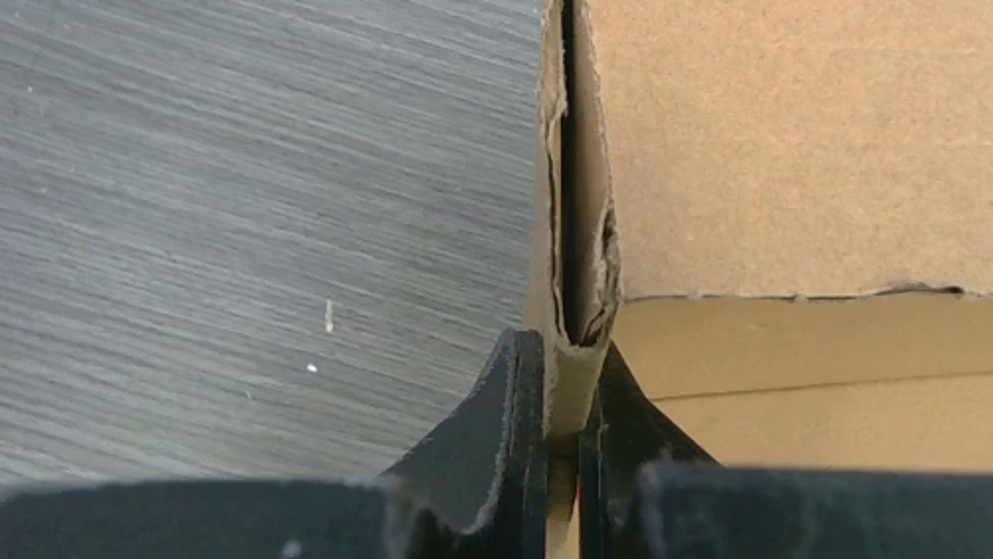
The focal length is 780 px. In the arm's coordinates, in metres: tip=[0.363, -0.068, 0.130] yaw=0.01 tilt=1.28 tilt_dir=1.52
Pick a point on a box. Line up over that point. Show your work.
Box: pixel (875, 201)
Going straight down, the gripper lands at: (561, 355)
Offset right in the picture ≈ 0.038 m
Offset up in the picture ≈ 0.013 m
Picture right, in the arm's axes = (cos(yaw), sin(yaw)) = (cos(0.01), sin(0.01)) = (1.000, 0.010)
Picture up, in the arm's axes = (-sin(yaw), cos(yaw)) = (-0.010, 1.000)
Move = offset right × picture right + offset up × picture up = 0.038 × (1.000, 0.010) + 0.013 × (-0.010, 1.000) = (0.038, 0.013) m
Target = tip + move = (0.363, -0.068) + (0.038, 0.013) = (0.401, -0.055) m
Distance to move = √(0.038² + 0.013²) = 0.040 m
Lined up before the move (within 0.02 m)? 0.040 ≥ 0.02, so no
